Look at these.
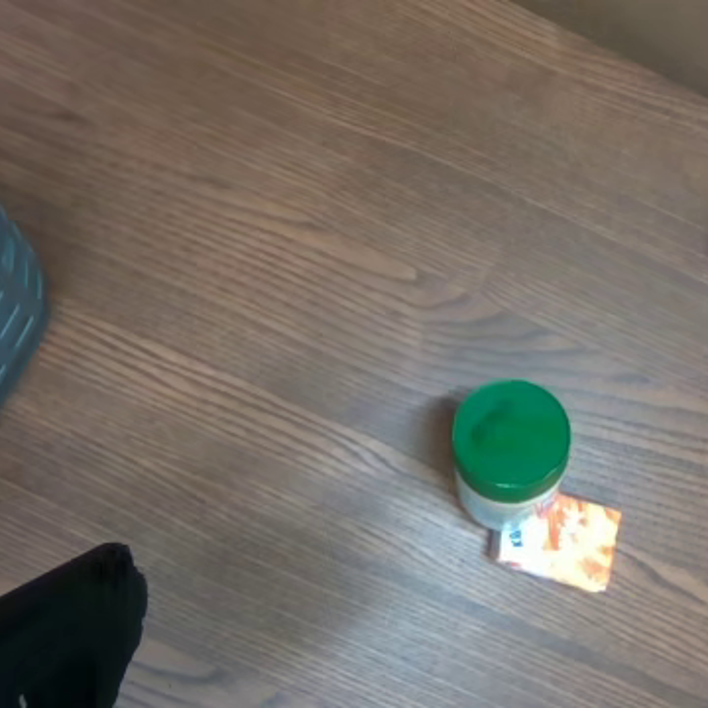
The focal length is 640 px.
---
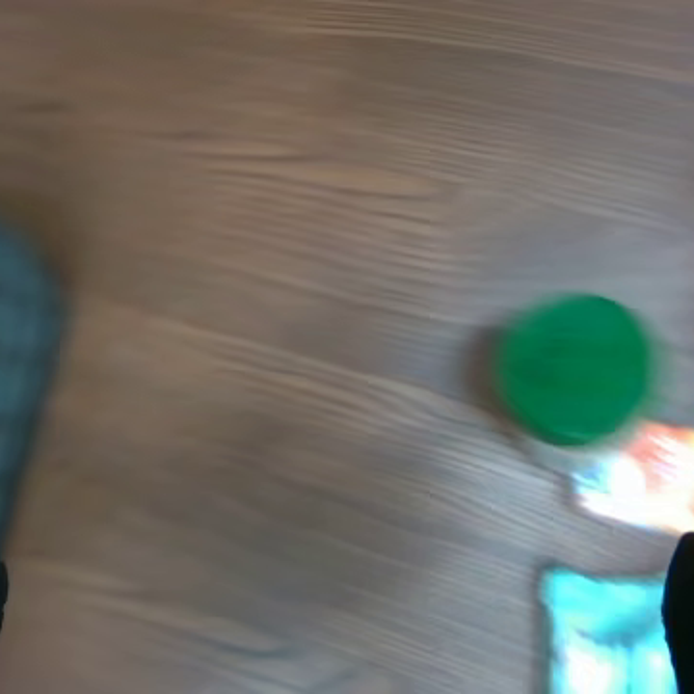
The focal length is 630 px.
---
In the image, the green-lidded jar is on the right.
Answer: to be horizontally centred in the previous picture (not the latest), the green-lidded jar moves left.
